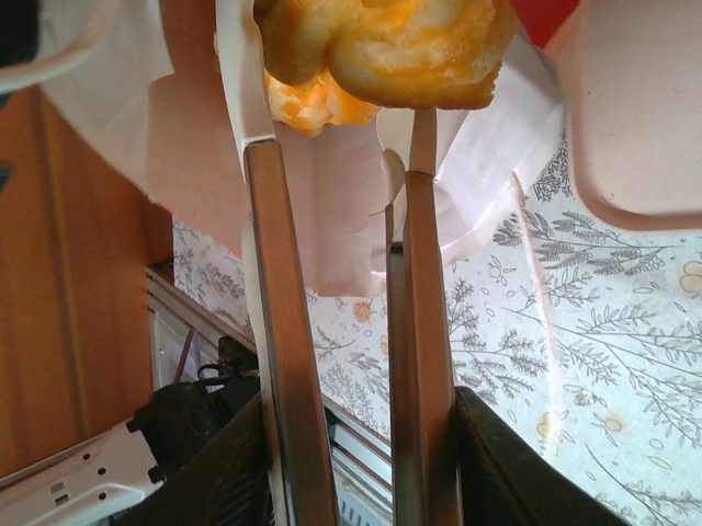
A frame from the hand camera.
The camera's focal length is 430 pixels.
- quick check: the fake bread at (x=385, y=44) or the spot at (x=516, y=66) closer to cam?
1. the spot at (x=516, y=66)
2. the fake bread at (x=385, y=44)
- 2.
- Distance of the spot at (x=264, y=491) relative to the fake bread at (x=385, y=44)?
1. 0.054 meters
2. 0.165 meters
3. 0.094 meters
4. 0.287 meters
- 3.
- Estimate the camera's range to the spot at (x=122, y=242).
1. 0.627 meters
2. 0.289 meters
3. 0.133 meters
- 1.
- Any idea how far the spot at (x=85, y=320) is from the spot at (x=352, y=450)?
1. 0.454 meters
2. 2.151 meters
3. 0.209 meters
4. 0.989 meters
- 1.
